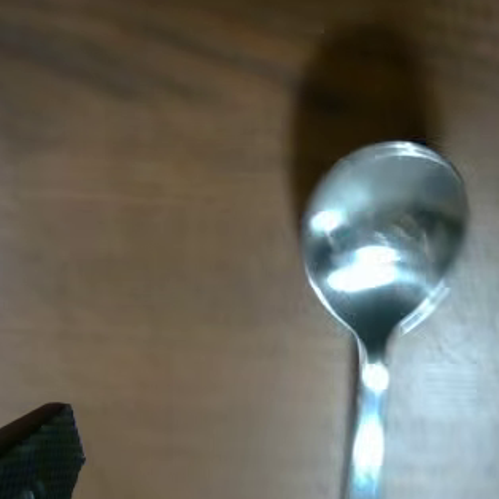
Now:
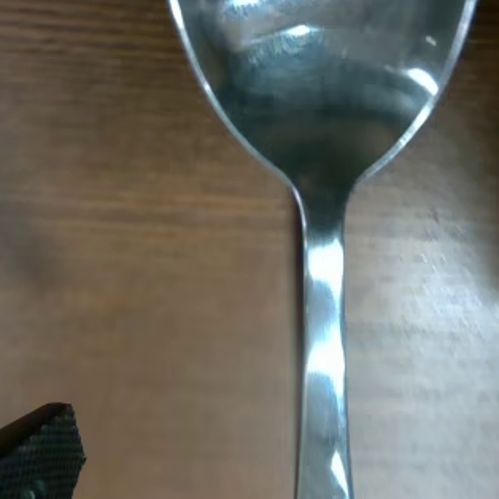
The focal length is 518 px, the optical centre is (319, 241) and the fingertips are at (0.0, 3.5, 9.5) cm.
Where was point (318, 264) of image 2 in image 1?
[368, 379]
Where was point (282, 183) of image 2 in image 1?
[348, 330]
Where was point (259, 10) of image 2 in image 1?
[349, 244]
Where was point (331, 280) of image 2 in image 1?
[376, 390]
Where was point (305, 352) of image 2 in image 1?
[354, 435]
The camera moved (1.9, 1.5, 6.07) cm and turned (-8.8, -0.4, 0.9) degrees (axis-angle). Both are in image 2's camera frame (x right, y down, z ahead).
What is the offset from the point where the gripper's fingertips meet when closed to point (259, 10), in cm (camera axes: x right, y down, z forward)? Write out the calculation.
Match in image 1: (349, 244)
Lens distortion: small
Without the rotation = (349, 244) rotated by (8.8, 0.4, -0.9) degrees = (352, 163)
Shift in y = 163 − 10 = 153 px
Pixels from centre = 163 − 241 = -78 px
Depth = (focal length × move down − pixels from centre × move ahead) ÷ shift = (518 × 1.5 − (-78) × 6.07) ÷ 153 = (777 − (-473.46)) ÷ 153 = 1250.46 ÷ 153 = 8.2 cm
Right of the camera = (x − centre x) × depth ÷ focal length = (259 − 319) × 8.2 ÷ 518 = -0.9 cm
Down from the camera = (y − centre y) × depth ÷ focal length = (10 − 241) × 8.2 ÷ 518 = -3.7 cm
Offset = (right, down, depth) − fingertips = (-0.9, -3.7, 8.2) − (0.0, 3.5, 9.5) = (-0.9, -7.2, -1.3) cm
Would closing now pinch that exact spot? no
